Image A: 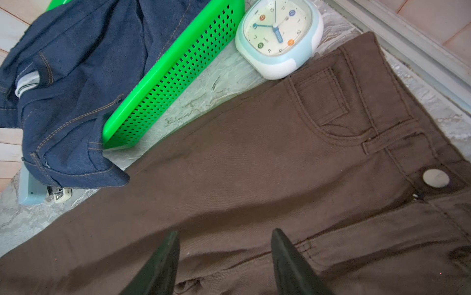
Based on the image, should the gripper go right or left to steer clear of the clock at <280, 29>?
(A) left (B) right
A
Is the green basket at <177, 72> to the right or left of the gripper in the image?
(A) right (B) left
B
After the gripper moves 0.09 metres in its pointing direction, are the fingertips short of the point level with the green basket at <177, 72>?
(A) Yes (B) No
A
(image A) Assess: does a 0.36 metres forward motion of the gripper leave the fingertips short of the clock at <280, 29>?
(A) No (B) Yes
A
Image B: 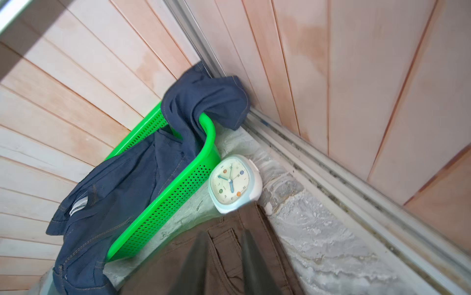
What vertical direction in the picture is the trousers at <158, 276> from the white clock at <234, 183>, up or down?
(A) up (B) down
B
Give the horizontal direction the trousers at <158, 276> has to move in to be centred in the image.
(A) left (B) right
B
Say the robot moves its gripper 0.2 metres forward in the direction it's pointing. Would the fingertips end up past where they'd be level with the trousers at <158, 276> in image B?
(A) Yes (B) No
A
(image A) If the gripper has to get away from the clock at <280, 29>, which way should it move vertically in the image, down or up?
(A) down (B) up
A
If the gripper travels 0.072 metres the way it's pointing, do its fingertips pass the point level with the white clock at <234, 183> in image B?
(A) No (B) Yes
A
